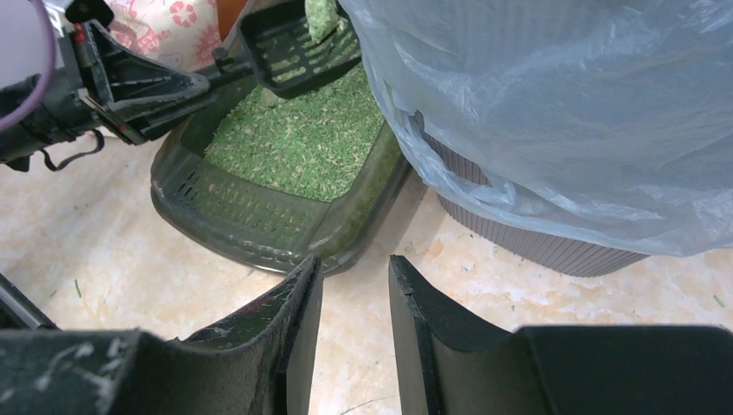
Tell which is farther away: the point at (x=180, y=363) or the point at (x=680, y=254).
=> The point at (x=680, y=254) is farther.
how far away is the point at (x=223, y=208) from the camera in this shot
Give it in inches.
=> Somewhere near 14.0 inches.
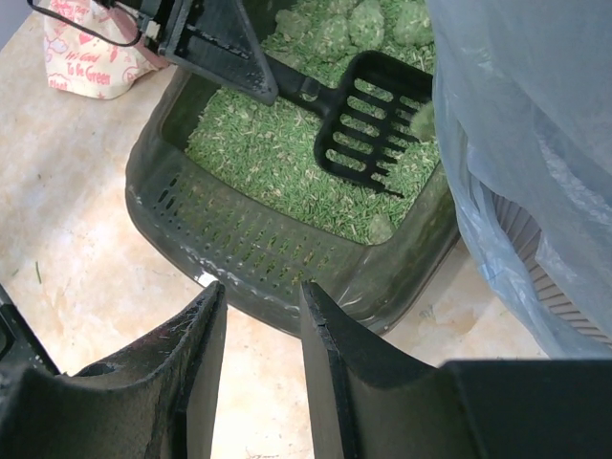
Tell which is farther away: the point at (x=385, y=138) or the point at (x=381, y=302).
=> The point at (x=385, y=138) is farther.
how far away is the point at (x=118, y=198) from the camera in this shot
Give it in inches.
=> Somewhere near 16.6 inches.
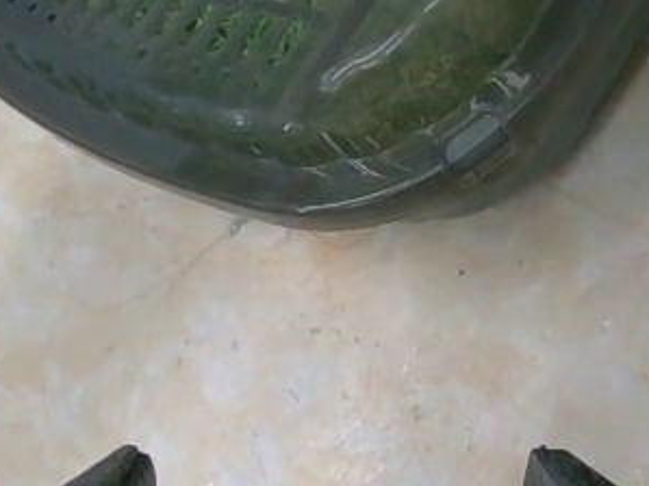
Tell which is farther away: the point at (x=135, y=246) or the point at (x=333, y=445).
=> The point at (x=135, y=246) is farther.
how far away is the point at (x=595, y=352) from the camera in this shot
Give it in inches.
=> Somewhere near 9.0 inches.
